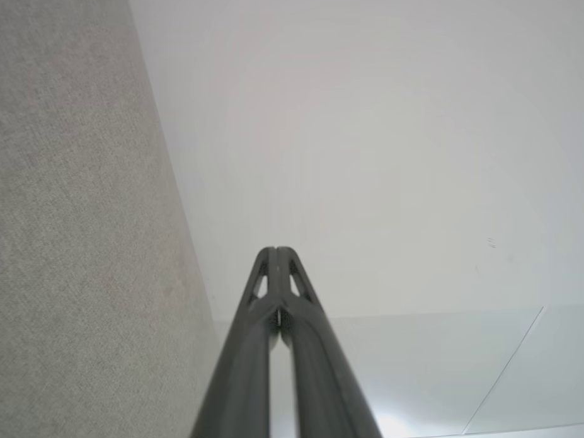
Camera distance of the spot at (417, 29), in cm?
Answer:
Close to 43.8 centimetres.
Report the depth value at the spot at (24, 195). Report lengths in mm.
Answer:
Roughly 155 millimetres from the viewpoint.
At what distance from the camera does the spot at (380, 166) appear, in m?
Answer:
About 0.572 metres.
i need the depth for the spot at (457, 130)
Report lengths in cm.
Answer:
Its depth is about 52.7 centimetres.
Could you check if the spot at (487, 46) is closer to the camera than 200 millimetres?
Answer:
No
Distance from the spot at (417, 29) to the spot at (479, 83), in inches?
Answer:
approx 5.4 inches
